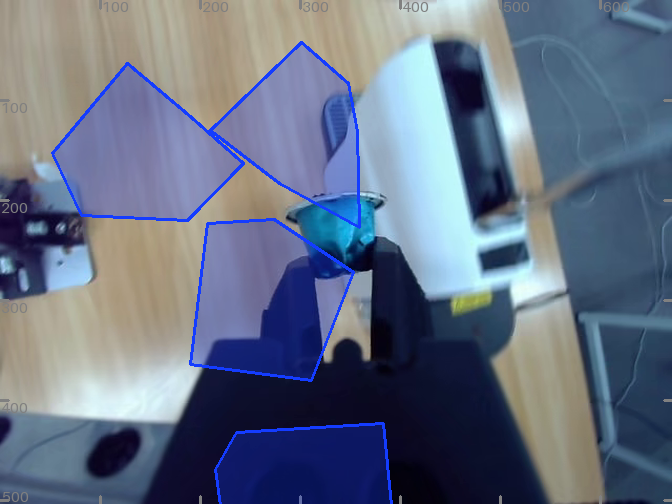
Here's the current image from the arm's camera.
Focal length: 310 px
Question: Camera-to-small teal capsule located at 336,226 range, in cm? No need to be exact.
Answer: 11

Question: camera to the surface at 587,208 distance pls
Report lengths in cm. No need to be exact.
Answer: 170

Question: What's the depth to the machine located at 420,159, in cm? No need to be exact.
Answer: 24

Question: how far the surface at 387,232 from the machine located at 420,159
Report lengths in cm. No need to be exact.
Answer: 7

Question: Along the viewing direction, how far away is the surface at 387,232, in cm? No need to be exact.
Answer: 29

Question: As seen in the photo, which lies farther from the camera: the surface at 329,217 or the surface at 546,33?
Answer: surface at 546,33

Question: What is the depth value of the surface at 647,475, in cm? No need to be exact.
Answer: 172

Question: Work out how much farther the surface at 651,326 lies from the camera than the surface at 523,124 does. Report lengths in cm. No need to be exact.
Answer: 72

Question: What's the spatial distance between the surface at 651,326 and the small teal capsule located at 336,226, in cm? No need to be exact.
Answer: 176

